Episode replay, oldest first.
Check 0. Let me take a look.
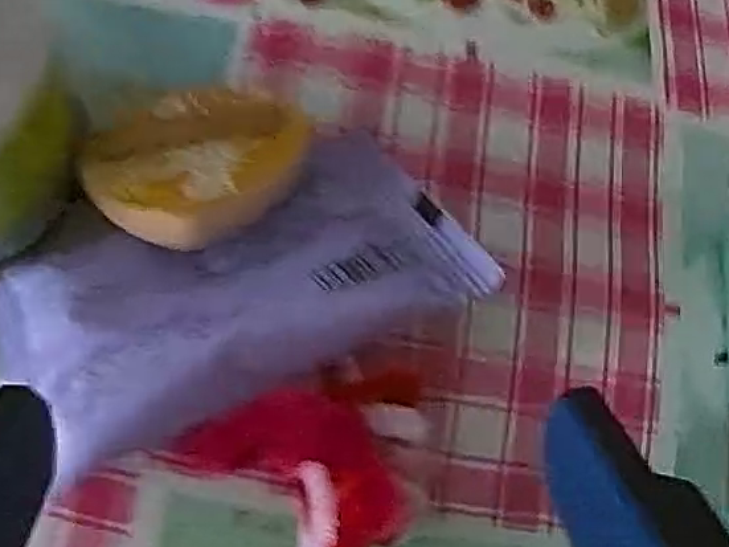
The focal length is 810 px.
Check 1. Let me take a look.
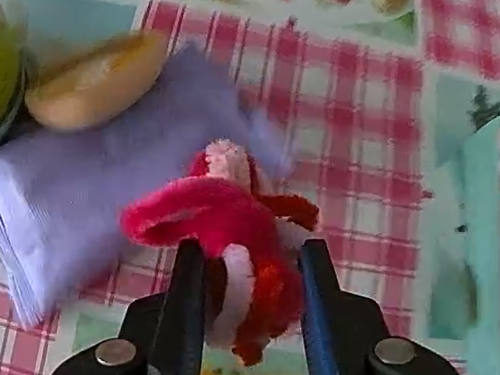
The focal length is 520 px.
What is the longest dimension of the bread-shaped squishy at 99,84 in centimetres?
5.0 cm
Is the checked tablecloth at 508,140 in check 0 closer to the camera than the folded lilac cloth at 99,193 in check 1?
nope
